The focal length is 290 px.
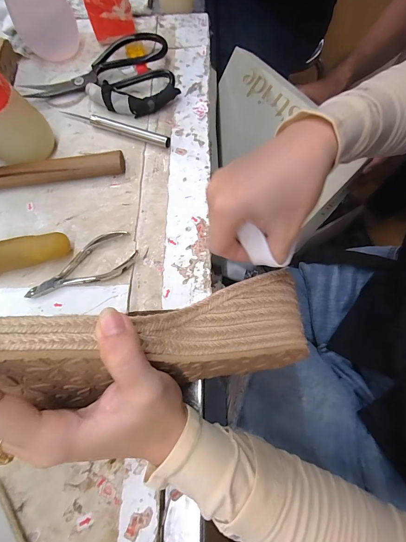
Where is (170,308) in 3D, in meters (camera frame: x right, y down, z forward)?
(-0.029, 0.032, 0.263)

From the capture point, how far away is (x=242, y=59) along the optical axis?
1.543 ft

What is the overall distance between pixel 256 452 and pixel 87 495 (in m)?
0.12

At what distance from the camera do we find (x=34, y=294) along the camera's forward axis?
27.1 centimetres

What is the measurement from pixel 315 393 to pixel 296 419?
0.111 feet

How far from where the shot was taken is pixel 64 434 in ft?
0.54

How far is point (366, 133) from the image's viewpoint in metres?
0.21

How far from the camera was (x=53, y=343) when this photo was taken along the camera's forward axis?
163 millimetres

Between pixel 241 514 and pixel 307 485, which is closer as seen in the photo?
pixel 241 514

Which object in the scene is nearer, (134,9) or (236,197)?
(236,197)

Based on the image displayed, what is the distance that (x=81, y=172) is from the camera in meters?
0.30

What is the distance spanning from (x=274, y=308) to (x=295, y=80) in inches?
37.38

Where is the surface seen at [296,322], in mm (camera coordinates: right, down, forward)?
(76, 41, 236)

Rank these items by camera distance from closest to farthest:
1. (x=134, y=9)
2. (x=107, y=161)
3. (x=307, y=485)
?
(x=307, y=485) < (x=107, y=161) < (x=134, y=9)

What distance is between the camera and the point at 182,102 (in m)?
0.34

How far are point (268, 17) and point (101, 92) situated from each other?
645 millimetres

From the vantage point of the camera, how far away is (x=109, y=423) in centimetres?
17.2

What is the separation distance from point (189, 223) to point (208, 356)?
0.13 m

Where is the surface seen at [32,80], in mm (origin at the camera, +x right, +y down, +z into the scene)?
(-227, -255, 377)

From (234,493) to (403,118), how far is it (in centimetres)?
31.4

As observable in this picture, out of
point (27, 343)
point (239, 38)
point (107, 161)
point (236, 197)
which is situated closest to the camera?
point (27, 343)

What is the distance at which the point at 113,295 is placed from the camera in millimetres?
269

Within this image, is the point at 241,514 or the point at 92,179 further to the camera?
the point at 92,179
